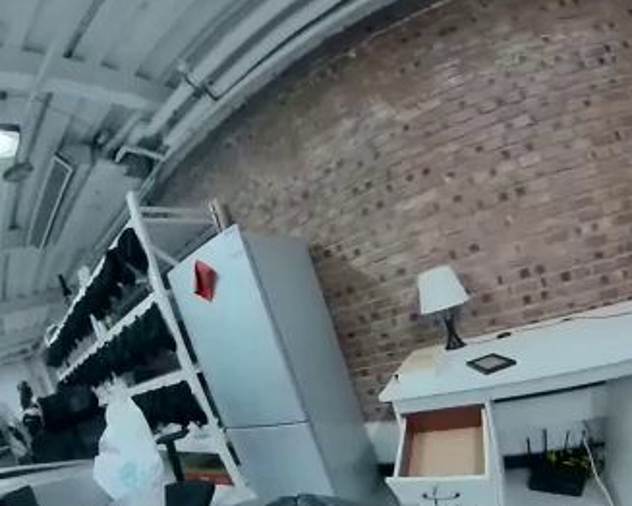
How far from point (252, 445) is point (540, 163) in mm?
1883

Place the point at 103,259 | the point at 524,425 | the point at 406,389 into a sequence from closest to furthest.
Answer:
the point at 406,389 → the point at 524,425 → the point at 103,259

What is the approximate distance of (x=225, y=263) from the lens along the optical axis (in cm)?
120.2

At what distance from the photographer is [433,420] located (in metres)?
0.899

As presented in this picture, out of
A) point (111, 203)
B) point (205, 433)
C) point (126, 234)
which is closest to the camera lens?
point (205, 433)

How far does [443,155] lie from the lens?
1.400 m

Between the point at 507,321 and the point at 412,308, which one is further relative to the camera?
the point at 412,308

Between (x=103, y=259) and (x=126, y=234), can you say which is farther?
(x=103, y=259)

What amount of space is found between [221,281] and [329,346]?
2.119 feet

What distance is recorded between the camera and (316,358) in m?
1.302

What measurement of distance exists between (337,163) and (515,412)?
5.032 ft

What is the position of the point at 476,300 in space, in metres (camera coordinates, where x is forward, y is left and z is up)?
(1.304, -0.765, -0.188)

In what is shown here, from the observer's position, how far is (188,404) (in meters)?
1.256

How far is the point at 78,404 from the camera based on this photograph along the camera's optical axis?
1.154m

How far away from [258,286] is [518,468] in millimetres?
1577

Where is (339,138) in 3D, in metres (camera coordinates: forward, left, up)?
(1.647, -0.125, 0.629)

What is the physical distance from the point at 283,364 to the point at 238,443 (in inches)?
22.56

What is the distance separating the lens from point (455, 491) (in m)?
0.603

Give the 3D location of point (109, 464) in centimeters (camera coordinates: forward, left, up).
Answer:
(11.8, 12.5, -11.5)

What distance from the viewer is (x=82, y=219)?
2.305 meters

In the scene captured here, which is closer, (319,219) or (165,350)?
(165,350)

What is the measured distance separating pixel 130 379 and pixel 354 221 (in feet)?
6.088

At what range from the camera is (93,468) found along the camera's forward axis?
0.372 ft
